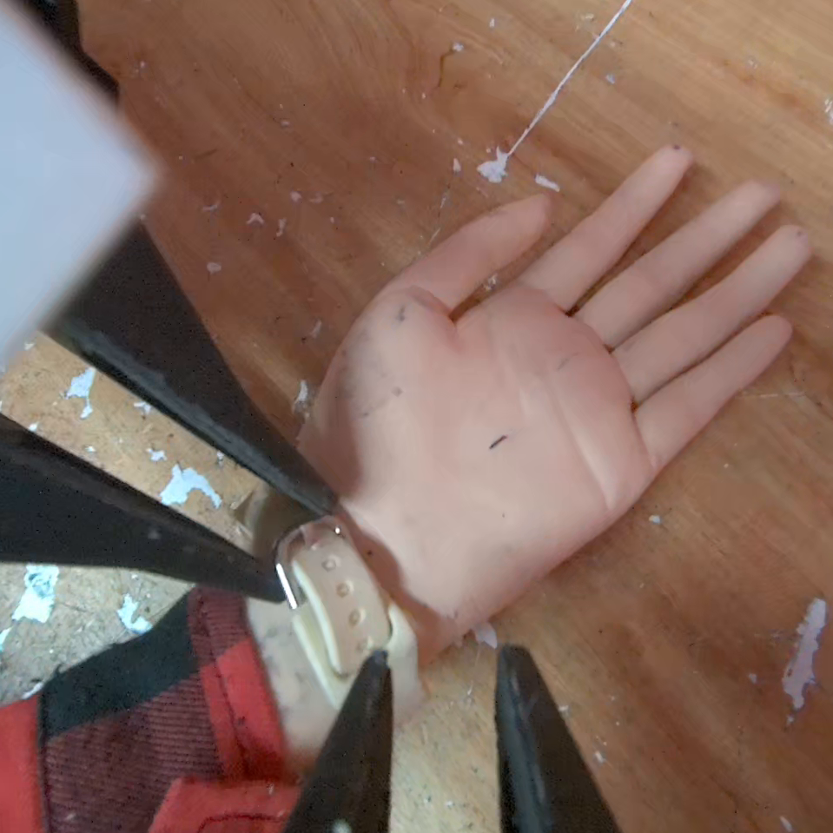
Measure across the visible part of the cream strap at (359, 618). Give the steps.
Physical size ~ 2.1 cm
Endpoints: (301, 646), (395, 602)
Size in the image = sqrt((395 - 301)**2 + (646 - 602)**2) = 104 px
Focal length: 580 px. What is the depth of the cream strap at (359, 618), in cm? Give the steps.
Depth = focal length * physical size / size in the image = 580 * 2.1 / 104 = 11.7 cm
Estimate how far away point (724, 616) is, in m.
0.167
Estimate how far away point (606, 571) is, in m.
0.172
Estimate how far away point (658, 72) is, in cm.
23.4
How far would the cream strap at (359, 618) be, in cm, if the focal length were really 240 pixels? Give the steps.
Depth = focal length * physical size / size in the image = 240 * 2.1 / 104 = 4.8 cm
